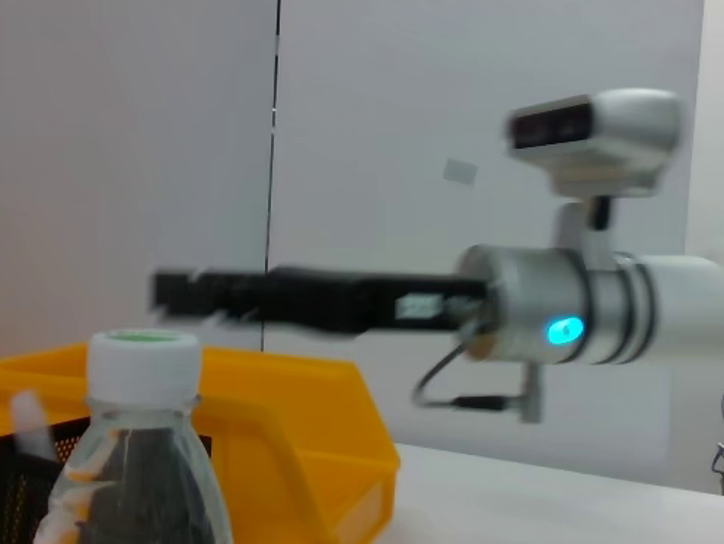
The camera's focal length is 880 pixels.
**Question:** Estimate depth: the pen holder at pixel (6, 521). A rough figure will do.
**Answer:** approximately 39 cm

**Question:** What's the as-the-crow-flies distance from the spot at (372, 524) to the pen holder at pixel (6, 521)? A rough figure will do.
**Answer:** approximately 22 cm

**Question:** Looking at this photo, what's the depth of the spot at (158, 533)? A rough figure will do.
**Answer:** approximately 25 cm

